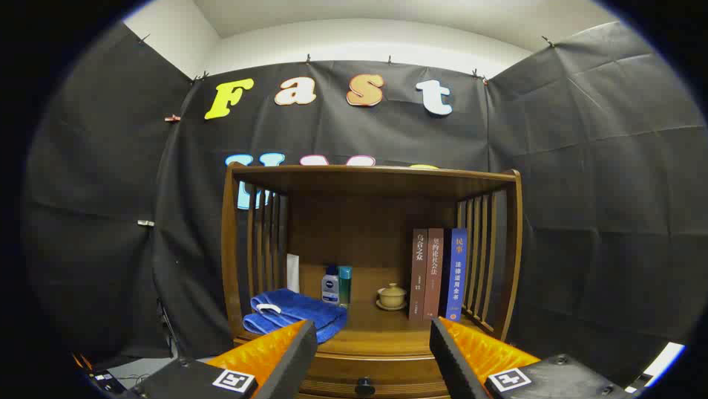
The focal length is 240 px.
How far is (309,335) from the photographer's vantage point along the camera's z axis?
0.406ft

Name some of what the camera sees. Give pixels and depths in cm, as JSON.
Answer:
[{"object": "drawer", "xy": [372, 371], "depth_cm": 33.6}, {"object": "small lidded cup", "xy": [390, 296], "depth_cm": 61.1}, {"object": "blue towel", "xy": [296, 313], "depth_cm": 44.3}, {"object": "worktop", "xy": [385, 325], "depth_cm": 50.8}]

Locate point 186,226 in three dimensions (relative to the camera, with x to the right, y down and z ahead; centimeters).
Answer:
(-93.9, 13.8, 111.6)

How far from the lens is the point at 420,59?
56.08 inches

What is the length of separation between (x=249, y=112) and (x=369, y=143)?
750 millimetres

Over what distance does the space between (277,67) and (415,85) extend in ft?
2.99

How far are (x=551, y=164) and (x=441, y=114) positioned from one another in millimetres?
699

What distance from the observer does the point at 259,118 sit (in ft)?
4.12

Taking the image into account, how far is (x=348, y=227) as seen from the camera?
2.473ft

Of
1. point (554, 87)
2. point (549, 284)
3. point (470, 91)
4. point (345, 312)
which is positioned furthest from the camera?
point (470, 91)

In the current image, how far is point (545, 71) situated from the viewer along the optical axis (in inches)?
31.31

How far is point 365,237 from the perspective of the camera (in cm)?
74.4

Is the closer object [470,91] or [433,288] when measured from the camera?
[433,288]

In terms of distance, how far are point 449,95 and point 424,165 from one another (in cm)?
60.4

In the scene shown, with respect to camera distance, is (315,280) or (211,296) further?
(211,296)

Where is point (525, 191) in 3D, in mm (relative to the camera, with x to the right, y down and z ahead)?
(782, -65, 923)

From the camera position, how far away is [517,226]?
373 mm

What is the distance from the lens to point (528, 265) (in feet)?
2.68
